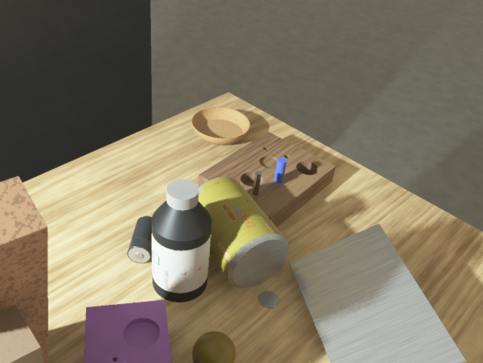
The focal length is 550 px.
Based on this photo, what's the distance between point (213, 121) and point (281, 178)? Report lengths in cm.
19.4

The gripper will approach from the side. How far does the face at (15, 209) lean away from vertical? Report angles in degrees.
73

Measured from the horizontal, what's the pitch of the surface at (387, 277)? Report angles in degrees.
25

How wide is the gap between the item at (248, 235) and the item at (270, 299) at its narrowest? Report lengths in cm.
0.9

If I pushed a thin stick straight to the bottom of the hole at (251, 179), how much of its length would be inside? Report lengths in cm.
1.7

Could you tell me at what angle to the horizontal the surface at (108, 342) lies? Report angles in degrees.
0

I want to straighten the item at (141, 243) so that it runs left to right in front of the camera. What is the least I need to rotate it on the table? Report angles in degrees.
87

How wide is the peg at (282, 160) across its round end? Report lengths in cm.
1.1

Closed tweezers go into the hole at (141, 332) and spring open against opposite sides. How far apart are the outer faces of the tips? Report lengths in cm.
3.3

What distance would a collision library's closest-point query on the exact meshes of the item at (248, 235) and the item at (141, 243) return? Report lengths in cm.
3.3

